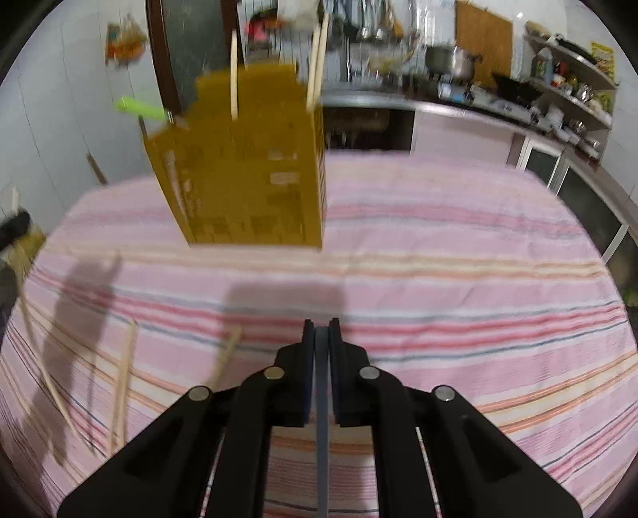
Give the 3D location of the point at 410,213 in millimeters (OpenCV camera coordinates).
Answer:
(97, -52, 249)

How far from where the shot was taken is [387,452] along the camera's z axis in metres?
0.042

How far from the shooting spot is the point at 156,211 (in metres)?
0.293

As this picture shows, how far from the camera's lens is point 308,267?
21.1 cm

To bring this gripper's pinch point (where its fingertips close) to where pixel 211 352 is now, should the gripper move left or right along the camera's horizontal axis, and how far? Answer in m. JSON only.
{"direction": "left", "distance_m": 0.081}

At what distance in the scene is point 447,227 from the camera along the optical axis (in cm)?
23.3

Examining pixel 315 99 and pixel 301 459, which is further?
pixel 315 99

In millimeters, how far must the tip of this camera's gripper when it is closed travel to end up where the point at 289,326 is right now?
51

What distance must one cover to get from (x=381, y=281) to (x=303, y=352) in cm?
12.3

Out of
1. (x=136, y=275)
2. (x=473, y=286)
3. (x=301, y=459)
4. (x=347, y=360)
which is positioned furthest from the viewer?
(x=136, y=275)

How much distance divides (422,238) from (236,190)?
0.578ft

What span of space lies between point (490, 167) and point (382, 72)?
109.7 cm

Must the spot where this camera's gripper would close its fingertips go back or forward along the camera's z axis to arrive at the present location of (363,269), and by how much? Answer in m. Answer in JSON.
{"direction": "forward", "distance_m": 0.076}

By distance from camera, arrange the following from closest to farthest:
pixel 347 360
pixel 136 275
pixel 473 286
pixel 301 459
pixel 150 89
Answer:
pixel 347 360, pixel 301 459, pixel 473 286, pixel 136 275, pixel 150 89

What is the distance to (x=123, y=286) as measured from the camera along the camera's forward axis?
206mm

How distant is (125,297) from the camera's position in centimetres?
19.6

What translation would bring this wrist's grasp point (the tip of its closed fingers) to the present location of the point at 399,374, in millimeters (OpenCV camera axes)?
(51, 38, 14)

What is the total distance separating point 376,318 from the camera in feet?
0.568

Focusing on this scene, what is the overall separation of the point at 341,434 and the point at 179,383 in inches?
4.68

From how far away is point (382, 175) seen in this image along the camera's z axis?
29.9 cm

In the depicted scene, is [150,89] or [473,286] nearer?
[473,286]

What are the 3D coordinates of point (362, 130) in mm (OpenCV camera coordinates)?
(176, -541, 903)

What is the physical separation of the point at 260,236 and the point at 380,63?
132.7 cm

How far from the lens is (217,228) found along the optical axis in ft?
0.729

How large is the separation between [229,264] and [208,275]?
2.3 cm

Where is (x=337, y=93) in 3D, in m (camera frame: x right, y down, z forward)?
(0.067, -0.665, 0.804)

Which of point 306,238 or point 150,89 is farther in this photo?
point 150,89
